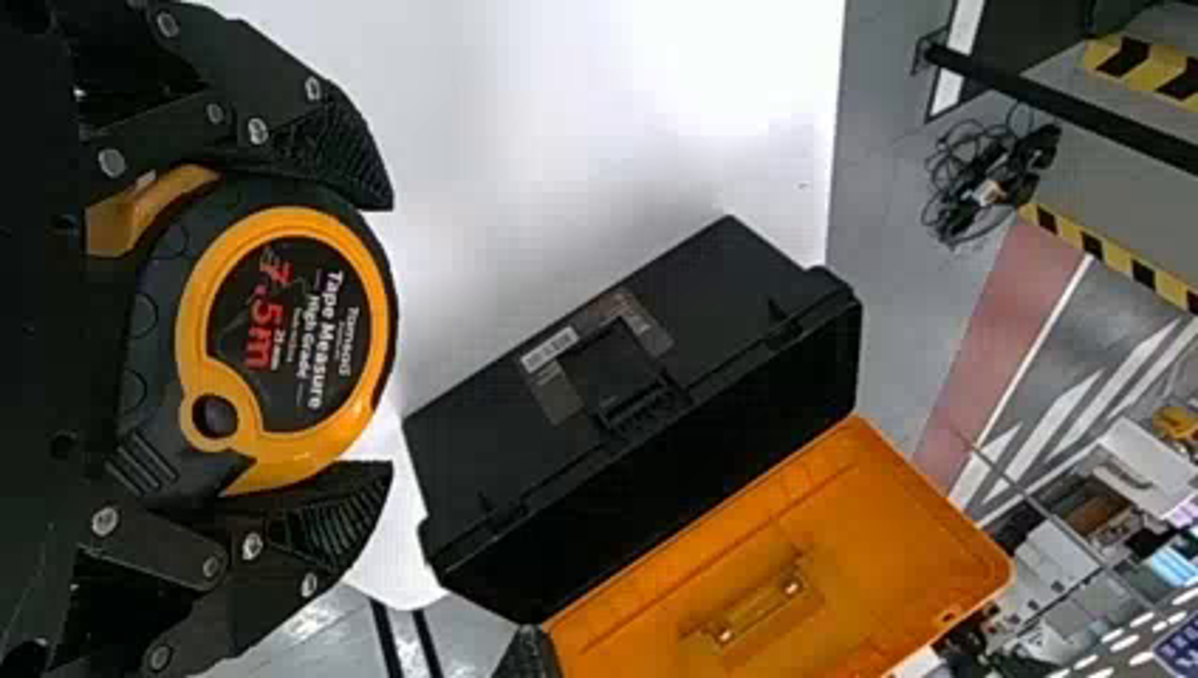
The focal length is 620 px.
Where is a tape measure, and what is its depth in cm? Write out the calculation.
Pixel: (264, 309)
Opposite edges: (233, 177), (261, 489)
Size in pixels = sqrt((261 - 233)^2 + (489 - 177)^2) = 313 px
Real size ≈ 7.0 cm
Depth = focal length * real size / size in pixels = 620 * 7.0 / 313 = 13.9 cm
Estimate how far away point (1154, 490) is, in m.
7.680
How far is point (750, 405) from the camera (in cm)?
58.5
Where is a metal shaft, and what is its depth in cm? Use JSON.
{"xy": [1128, 134], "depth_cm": 127.4}
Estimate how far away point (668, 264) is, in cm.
51.5
